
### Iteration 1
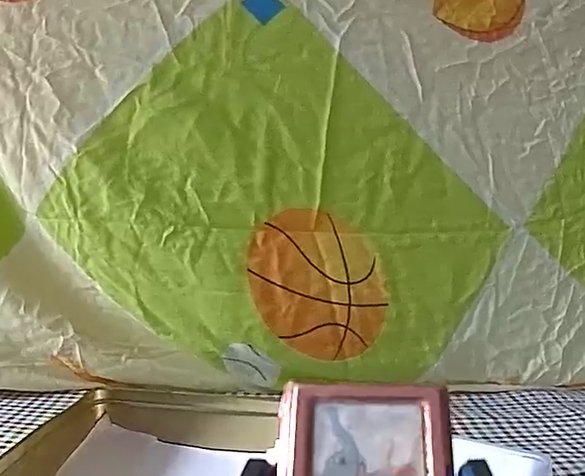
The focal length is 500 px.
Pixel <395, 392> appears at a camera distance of 11.4 cm.

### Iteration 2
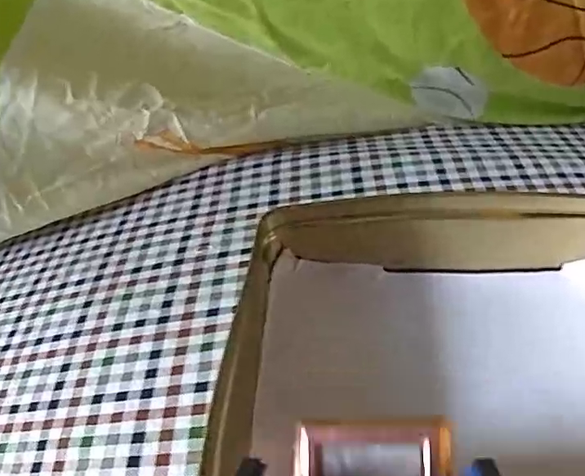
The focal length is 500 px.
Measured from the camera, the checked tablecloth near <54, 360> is 24.9 cm away.
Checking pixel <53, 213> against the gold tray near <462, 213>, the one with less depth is the gold tray near <462, 213>.
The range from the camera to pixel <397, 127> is 37.0 cm.
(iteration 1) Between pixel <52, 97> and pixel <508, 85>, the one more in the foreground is pixel <52, 97>.

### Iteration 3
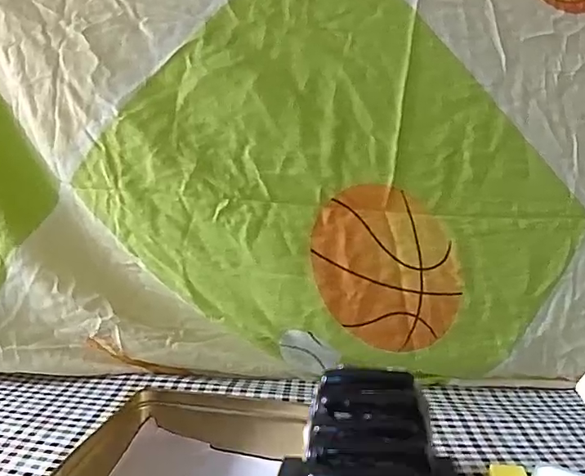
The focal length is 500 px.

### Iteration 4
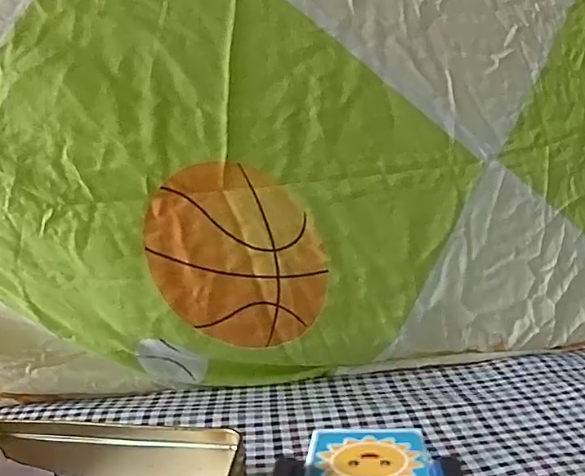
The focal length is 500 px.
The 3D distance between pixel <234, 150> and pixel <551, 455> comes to 33.8 cm.
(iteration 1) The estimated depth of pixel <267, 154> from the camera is 51.5 cm.

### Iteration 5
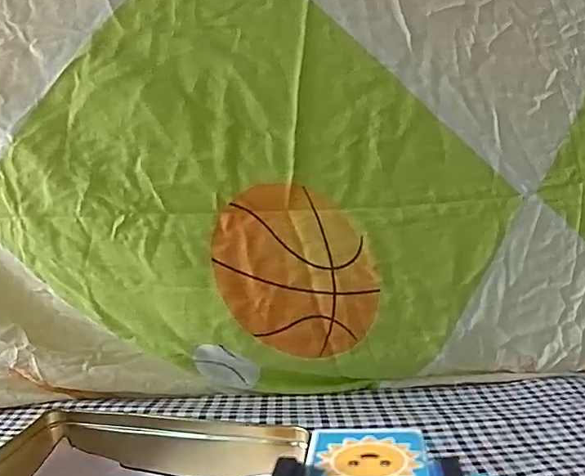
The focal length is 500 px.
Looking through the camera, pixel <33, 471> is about 28.2 cm away.
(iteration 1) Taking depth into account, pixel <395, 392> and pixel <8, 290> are 50.7 cm apart.
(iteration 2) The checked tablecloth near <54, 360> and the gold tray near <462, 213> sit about 22.6 cm from each other.
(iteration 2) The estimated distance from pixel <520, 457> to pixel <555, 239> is 11.4 cm.
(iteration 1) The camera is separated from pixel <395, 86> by 54.0 cm.
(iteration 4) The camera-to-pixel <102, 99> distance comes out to 38.1 cm.
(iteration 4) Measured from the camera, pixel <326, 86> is 41.7 cm away.
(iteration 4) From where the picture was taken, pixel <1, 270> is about 38.8 cm away.
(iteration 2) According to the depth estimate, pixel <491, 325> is 20.4 cm from the camera.
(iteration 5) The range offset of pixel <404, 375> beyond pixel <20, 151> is 7.3 cm.
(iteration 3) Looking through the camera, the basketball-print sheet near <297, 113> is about 44.8 cm away.
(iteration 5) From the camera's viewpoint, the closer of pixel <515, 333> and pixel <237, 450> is pixel <237, 450>.
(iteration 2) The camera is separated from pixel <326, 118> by 36.0 cm.
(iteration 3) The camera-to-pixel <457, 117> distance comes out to 46.0 cm.
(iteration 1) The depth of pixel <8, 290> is 49.0 cm.
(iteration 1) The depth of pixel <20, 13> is 47.2 cm.
